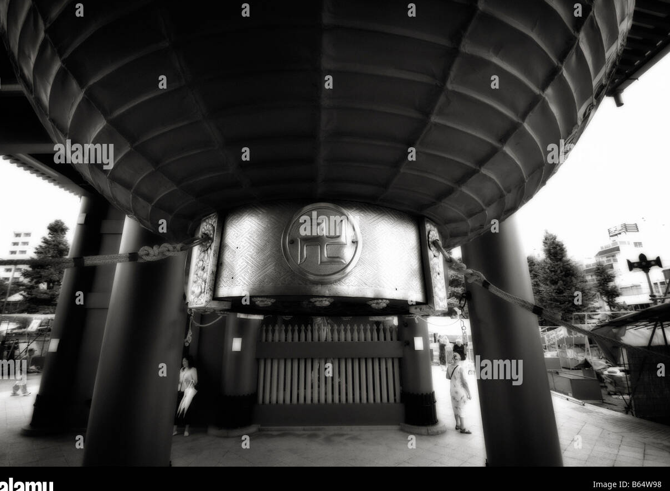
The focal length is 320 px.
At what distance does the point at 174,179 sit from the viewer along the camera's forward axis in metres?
1.18

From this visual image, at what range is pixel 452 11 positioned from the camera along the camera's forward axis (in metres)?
0.71

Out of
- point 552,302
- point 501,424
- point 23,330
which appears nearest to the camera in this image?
point 501,424

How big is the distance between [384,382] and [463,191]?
6942 mm

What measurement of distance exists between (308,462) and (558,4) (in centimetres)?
606

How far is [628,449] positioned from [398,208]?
7506mm

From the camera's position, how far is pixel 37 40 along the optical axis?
851 mm

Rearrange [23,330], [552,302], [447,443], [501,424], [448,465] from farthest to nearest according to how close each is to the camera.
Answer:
[552,302]
[23,330]
[447,443]
[448,465]
[501,424]

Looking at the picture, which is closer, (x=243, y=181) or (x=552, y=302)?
(x=243, y=181)

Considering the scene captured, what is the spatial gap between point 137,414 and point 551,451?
3.60 metres

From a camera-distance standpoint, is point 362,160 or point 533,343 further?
point 533,343

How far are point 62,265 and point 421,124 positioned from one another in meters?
1.41

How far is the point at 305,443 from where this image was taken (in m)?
6.06

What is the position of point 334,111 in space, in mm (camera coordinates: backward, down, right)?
(-883, -366, -3)

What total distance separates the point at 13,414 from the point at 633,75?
12.9 metres

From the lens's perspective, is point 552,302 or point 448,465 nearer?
point 448,465

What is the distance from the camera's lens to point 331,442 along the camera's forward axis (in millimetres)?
6135

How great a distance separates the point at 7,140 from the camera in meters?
4.27

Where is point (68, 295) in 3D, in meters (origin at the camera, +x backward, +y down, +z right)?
(-6.79, 1.08, -5.77)

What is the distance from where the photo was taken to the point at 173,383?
9.44 ft

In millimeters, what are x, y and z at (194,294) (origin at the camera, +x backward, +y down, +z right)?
(-1536, 238, -685)

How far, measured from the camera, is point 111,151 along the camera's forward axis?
1.04 meters

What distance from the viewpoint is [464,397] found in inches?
276
